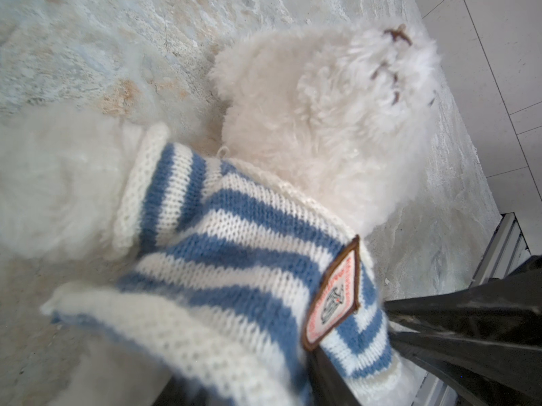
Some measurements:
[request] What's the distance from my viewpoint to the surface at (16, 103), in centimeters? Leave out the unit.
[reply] 10.7
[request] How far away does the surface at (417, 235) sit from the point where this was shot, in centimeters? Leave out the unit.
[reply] 28.9
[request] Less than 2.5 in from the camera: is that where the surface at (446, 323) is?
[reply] No
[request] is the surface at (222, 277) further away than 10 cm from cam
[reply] No
